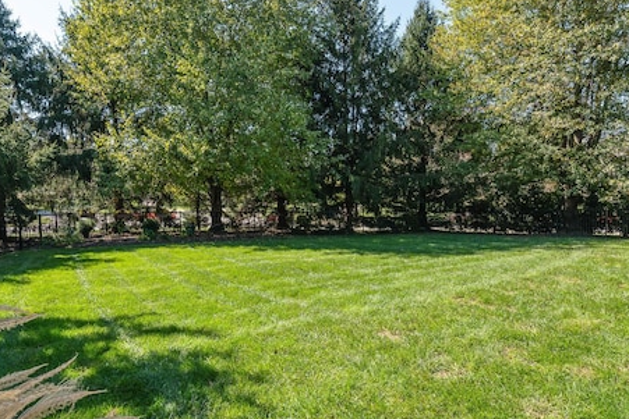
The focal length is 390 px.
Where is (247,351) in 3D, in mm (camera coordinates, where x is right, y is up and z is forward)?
(-595, -1274, 3547)

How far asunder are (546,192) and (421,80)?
6603 mm

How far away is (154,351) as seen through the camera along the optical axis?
3648mm

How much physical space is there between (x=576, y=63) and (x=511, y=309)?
11.3m

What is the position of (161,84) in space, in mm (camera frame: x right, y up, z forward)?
(-4778, 3930, 12462)

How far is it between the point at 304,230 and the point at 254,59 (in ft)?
21.4

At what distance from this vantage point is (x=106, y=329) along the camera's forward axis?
4.28 meters

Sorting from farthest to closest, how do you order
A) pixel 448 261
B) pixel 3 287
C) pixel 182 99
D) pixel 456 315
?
pixel 182 99 > pixel 448 261 > pixel 3 287 > pixel 456 315

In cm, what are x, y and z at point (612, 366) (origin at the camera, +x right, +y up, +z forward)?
(239, -126, 307)

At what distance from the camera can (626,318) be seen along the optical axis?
406cm

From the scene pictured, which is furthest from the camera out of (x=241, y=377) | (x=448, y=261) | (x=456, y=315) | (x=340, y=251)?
(x=340, y=251)

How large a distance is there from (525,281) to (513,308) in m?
1.29

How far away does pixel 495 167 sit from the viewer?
48.1ft

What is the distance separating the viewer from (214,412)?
2.66m

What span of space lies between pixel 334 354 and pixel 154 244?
30.5 ft

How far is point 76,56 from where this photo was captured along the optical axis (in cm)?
1468

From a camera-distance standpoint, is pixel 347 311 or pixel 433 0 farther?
pixel 433 0

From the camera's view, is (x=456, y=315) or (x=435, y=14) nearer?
(x=456, y=315)

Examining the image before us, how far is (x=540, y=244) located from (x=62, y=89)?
63.0 feet

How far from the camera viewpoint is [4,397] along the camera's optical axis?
3.18ft

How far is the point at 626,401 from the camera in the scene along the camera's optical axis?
2.61 m

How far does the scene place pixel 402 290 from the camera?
5352 millimetres
